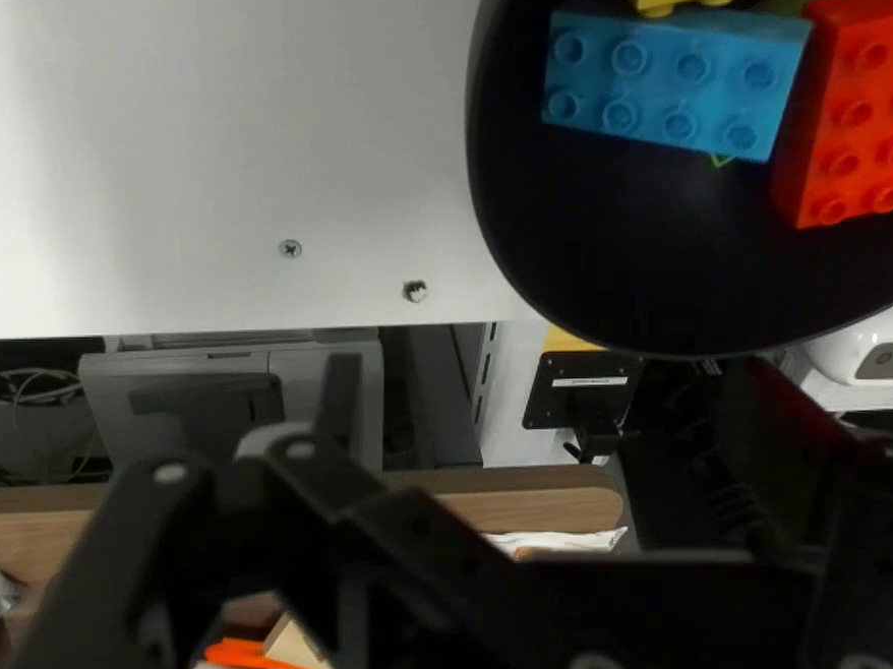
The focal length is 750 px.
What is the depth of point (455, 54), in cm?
22.7
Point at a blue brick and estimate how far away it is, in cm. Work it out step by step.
Position in the image: (674, 80)
Edge pixels: (547, 53), (789, 92)
Apparent size = sqrt((789 - 547)**2 + (92 - 53)**2) = 245 px
Actual size ~ 6.5 cm
Distance = focal length * actual size / apparent size = 750 * 6.5 / 245 = 19.9 cm
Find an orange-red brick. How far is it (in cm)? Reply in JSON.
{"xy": [887, 26], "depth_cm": 18.9}
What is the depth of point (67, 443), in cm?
120.1
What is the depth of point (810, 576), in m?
0.090
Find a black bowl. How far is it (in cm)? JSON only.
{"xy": [643, 243], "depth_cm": 24.3}
